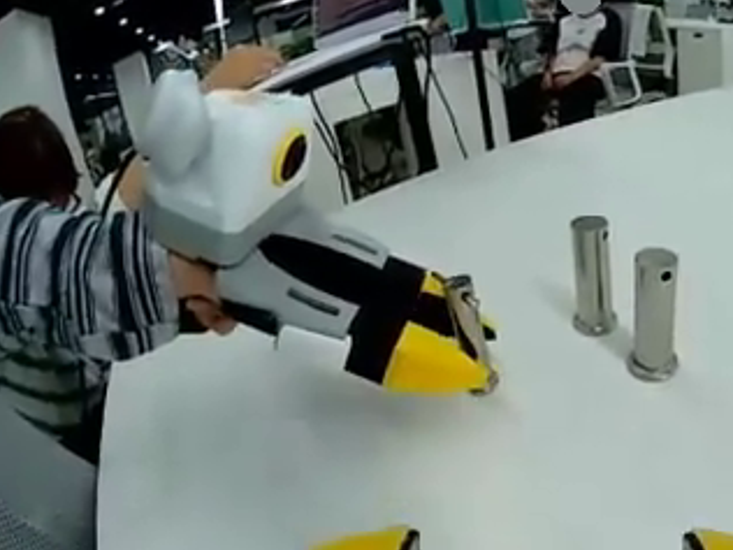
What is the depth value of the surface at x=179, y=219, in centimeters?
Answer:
Depth: 20.1 centimeters.
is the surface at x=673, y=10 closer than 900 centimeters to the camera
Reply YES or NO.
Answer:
YES
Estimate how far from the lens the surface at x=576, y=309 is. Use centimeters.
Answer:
Roughly 25.6 centimeters.
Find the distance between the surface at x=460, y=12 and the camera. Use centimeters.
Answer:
I'd estimate 169.0 centimeters.
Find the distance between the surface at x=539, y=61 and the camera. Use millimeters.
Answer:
It's 2266 millimeters away.
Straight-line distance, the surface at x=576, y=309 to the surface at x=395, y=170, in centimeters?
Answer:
Straight line: 245.9 centimeters.
